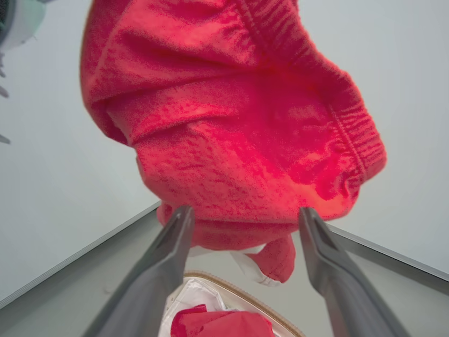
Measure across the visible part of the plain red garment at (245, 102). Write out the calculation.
Physical span ≈ 10.0 cm
Endpoints: (140, 172), (320, 54)
Apparent span = √((320 − 140)² + (172 − 54)²) = 215 px
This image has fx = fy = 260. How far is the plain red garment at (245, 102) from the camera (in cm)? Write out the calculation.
Distance = focal length × physical span / apparent span = 260 × 10.0 / 215 = 12.1 cm
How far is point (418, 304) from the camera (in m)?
0.625
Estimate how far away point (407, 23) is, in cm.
43.9
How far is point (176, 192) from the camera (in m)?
0.132
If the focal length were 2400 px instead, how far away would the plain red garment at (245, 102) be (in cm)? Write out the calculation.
Distance = focal length × physical span / apparent span = 2400 × 10.0 / 215 = 111.6 cm
